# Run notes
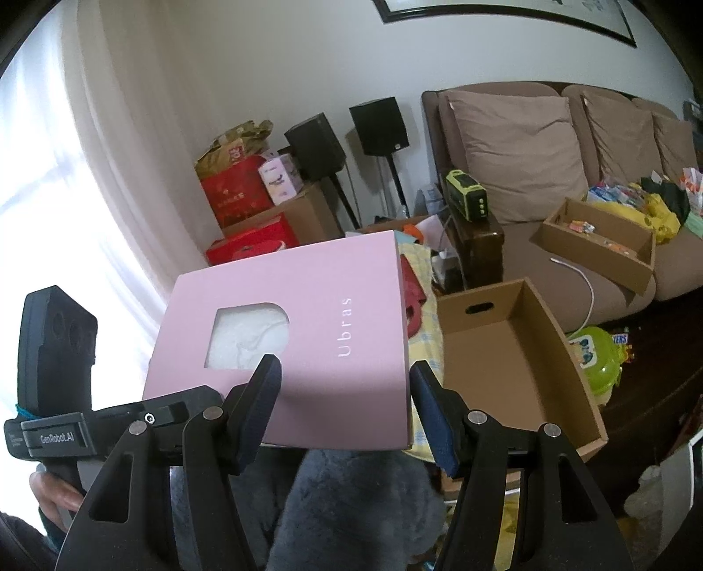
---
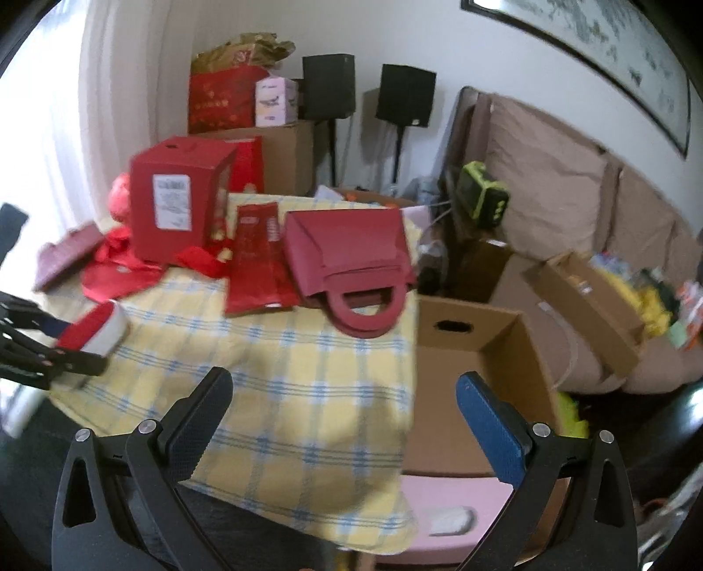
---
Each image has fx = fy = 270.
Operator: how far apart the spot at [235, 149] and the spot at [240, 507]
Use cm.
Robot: 34.2 cm
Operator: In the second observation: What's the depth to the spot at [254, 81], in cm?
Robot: 58.7 cm
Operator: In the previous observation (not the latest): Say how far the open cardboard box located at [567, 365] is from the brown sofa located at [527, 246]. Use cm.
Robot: 48.2 cm
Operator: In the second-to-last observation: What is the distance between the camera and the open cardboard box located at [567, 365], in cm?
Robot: 31.7 cm
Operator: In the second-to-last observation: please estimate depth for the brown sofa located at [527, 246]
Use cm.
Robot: 67.7 cm
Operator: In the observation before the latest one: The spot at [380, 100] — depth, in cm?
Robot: 81.9 cm
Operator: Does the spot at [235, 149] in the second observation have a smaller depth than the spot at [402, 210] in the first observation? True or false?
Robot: true
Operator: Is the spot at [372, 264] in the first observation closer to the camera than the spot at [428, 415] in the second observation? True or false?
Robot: true
